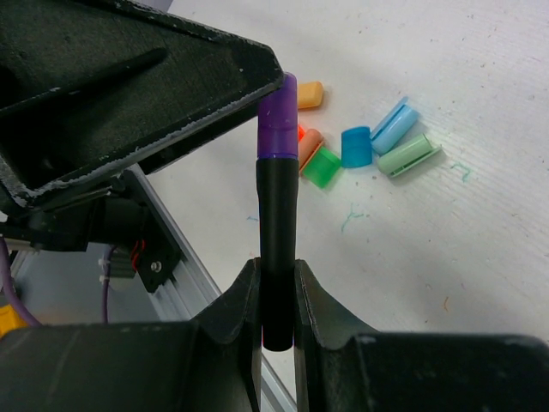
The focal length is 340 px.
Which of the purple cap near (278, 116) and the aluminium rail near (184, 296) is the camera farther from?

I'd go with the aluminium rail.

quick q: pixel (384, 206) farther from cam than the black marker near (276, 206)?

yes

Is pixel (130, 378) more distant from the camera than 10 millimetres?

yes

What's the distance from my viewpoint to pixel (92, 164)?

It's 9.3 centimetres away.

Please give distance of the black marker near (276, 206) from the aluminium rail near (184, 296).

Estimated: 30.2 centimetres.

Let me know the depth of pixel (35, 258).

I'd say 67.8 centimetres.

